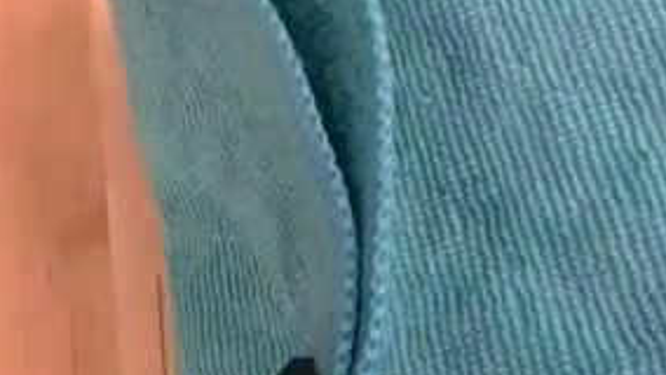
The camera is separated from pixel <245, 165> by 14.0 cm.
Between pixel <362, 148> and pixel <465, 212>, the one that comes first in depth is pixel <362, 148>.
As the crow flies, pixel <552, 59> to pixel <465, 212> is 3.1 cm.
